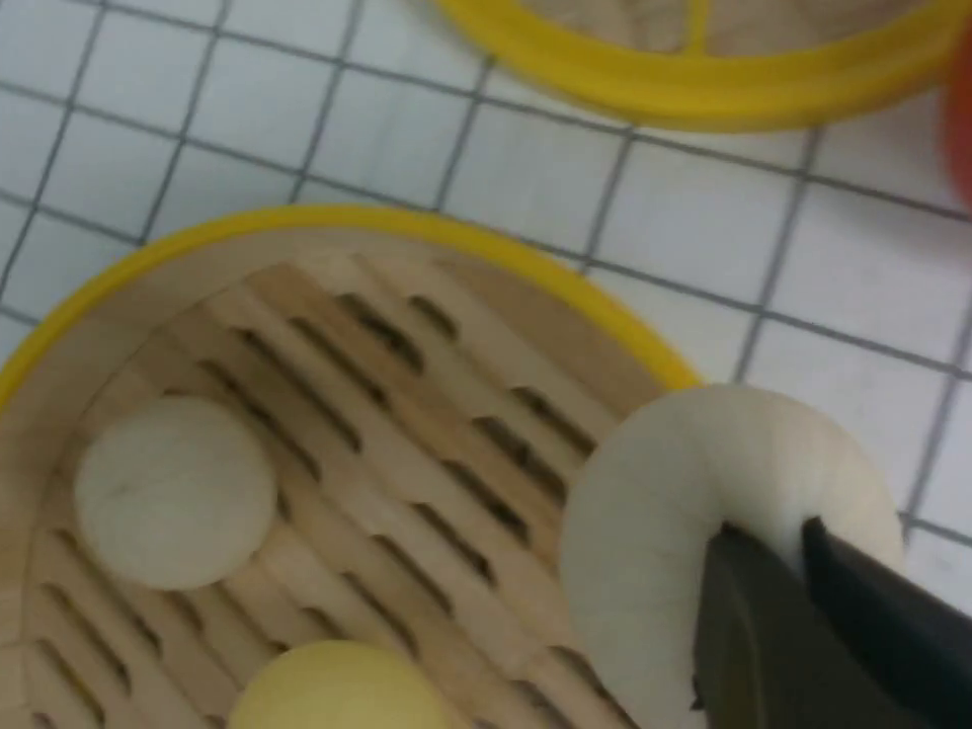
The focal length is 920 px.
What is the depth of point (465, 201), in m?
0.273
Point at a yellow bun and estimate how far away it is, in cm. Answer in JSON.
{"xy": [338, 684], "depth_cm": 21.2}
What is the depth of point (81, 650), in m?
0.264
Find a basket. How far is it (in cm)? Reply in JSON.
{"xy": [428, 368], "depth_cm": 24.2}
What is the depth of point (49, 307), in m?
0.314
